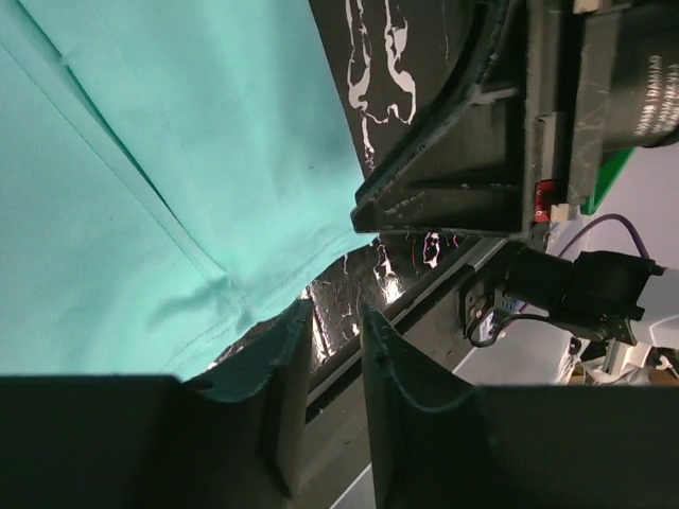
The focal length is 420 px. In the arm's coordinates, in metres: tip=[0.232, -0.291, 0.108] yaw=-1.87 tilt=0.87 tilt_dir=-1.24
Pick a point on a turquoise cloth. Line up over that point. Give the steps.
Turquoise cloth: at (180, 174)
Where the gripper would land: (208, 242)
Error right in the image ≈ -0.009 m
Error up in the image ≈ 0.035 m
Image right, in the arm's axes = (cos(yaw), sin(yaw)) = (cos(-1.87), sin(-1.87)) = (-0.295, -0.956)
Image up, in the arm's axes = (-sin(yaw), cos(yaw)) = (0.956, -0.295)
Move = error right × image right + error up × image up = -0.009 × (-0.295, -0.956) + 0.035 × (0.956, -0.295) = (0.036, -0.002) m
Goal = tip + move = (0.232, -0.291) + (0.036, -0.002) = (0.268, -0.293) m
Length of the move = √(0.036² + (-0.002)²) = 0.036 m
Lined up to begin with (within 0.02 m)? 0.036 ≥ 0.02, so no
